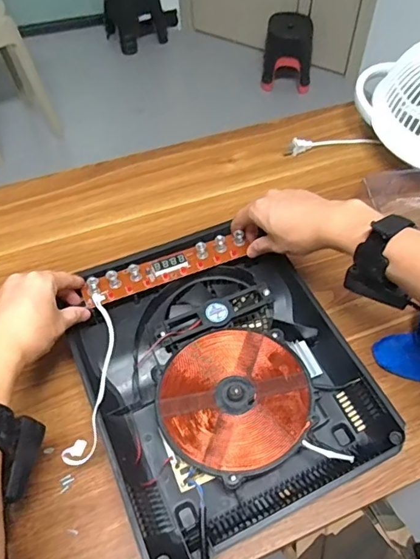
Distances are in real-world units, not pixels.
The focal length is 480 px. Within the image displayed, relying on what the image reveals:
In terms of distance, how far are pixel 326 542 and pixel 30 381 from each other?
0.415m

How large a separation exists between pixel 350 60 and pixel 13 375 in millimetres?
2403

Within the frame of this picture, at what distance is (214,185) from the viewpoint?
2.409ft

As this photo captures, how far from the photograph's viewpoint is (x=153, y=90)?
99.10 inches

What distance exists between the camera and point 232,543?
0.440 meters

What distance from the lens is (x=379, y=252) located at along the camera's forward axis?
17.05 inches

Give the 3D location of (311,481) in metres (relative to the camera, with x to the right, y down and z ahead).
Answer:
(0.102, 0.204, 0.460)

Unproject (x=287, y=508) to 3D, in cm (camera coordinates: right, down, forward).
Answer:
(7.8, 22.9, 45.6)

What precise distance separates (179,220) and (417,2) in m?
1.393

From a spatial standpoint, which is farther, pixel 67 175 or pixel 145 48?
pixel 145 48

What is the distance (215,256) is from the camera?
23.08 inches

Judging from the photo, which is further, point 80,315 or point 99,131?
point 99,131

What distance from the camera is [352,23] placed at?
2.251 m

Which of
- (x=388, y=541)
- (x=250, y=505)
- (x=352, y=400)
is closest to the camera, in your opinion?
(x=250, y=505)

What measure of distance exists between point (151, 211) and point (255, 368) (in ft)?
1.033

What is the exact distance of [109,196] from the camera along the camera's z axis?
72.4 centimetres

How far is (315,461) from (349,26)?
2328mm

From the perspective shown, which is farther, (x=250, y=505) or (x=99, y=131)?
(x=99, y=131)

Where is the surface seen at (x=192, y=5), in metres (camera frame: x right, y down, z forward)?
(-0.077, -1.392, 2.534)

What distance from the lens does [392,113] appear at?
0.737 meters

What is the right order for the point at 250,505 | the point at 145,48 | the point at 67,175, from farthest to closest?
1. the point at 145,48
2. the point at 67,175
3. the point at 250,505

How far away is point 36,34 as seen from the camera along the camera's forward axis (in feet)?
7.773

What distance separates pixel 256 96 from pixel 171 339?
6.897ft
